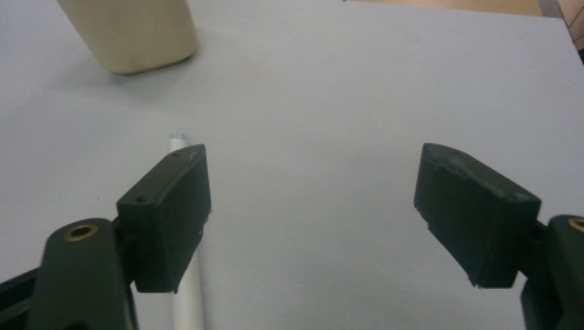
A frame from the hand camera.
**At what distance from the camera does the pen at 188,303 appear?**
Roughly 13.7 cm

**At what distance from the camera does the spot at 226,209 appear?**
Roughly 17.1 cm

**At what distance from the camera does the cup at 130,32 appear?**
Roughly 21.8 cm

**At what distance from the camera does the spot at 524,101 appear?**
Roughly 20.8 cm

**At what distance from the camera does the spot at 142,149 appear?**
Roughly 20.1 cm

**At what distance from the camera does the spot at 280,186 appear?**
Roughly 17.8 cm

**For my depth test, please say which of the spot at 550,290 and the spot at 452,160 is the farther object.**
The spot at 452,160

